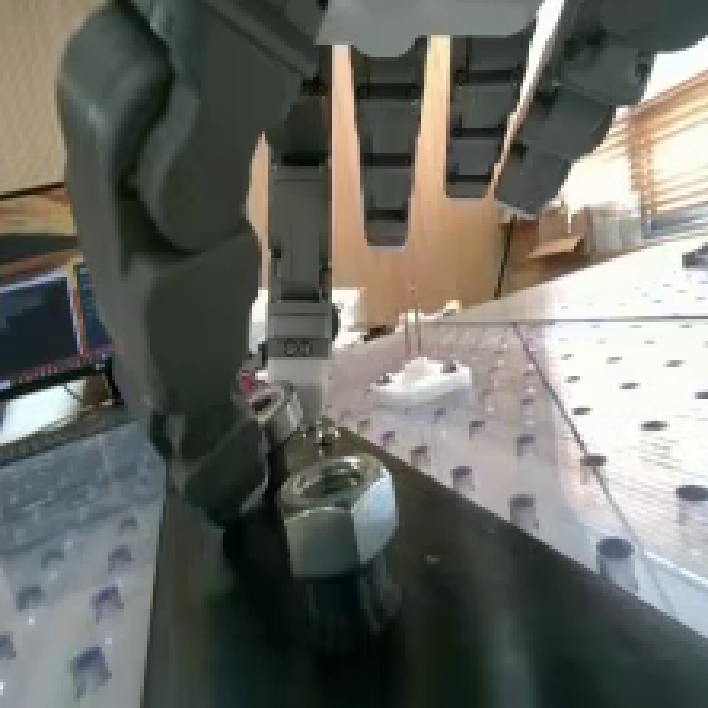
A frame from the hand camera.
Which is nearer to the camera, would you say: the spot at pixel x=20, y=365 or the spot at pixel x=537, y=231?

Should be the spot at pixel x=20, y=365.

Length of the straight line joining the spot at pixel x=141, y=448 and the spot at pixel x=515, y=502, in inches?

They're about 9.6 inches apart.

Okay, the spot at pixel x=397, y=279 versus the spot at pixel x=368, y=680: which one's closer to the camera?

The spot at pixel x=368, y=680, by the look of it.

